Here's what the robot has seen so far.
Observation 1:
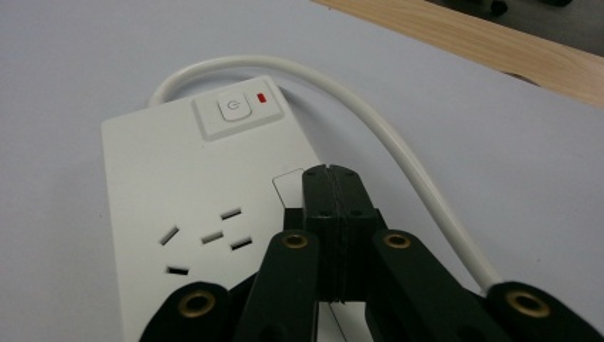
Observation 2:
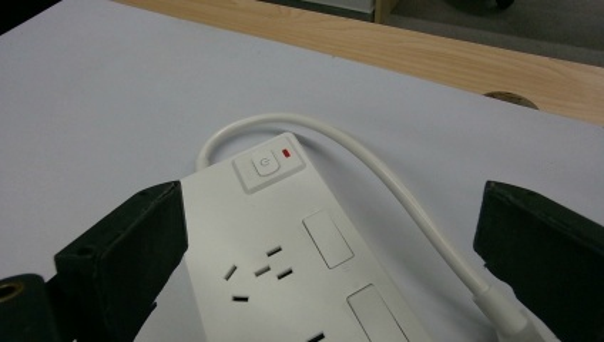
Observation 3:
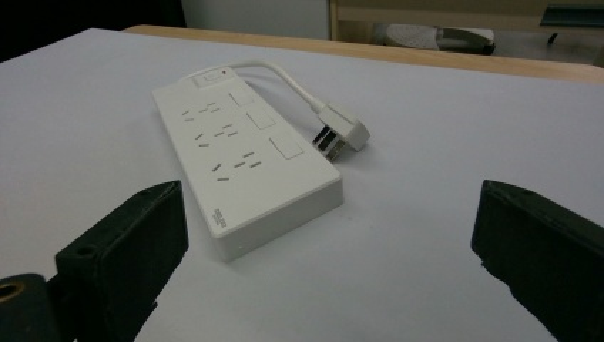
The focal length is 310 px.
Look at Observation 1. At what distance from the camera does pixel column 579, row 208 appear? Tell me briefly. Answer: Depth: 14.8 centimetres.
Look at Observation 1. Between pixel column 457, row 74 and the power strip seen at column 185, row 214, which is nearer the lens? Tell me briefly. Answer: The power strip seen at column 185, row 214 is nearer the lens.
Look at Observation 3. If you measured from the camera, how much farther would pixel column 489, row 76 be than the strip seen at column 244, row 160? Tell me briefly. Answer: That's about 10.5 centimetres.
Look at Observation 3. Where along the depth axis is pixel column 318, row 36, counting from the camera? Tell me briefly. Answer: 150.1 centimetres from the camera.
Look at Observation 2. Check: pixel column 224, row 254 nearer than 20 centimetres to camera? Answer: Yes.
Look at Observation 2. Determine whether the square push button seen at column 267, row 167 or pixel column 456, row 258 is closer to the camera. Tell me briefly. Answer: That would be pixel column 456, row 258.
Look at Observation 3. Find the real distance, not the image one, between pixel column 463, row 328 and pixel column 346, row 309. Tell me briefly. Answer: Around 5.5 centimetres.
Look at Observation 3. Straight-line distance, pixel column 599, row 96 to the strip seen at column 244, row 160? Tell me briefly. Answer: 31.8 centimetres or so.
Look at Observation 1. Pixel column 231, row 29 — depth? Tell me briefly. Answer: About 22.5 centimetres from the camera.
